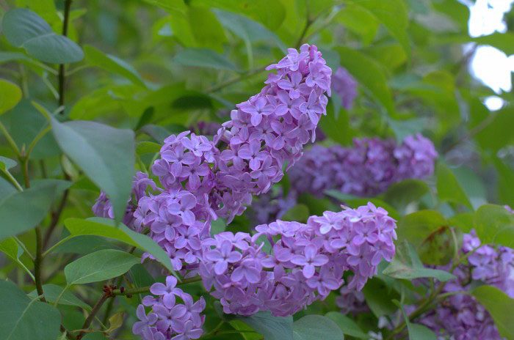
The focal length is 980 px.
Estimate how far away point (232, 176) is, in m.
0.681
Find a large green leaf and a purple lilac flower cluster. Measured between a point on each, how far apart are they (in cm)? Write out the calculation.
Large green leaf: at (117, 235), depth ≈ 62.3 cm
Purple lilac flower cluster: at (230, 163), depth ≈ 68.9 cm
Offset across the image ≈ 8.4 cm
Depth offset = 68.9 − 62.3 = 6.6 cm
Total distance = √(offset across the image² + depth offset²) = √(8.4² + 6.6²) = 10.7 cm
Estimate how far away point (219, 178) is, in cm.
69.0
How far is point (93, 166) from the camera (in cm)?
55.2
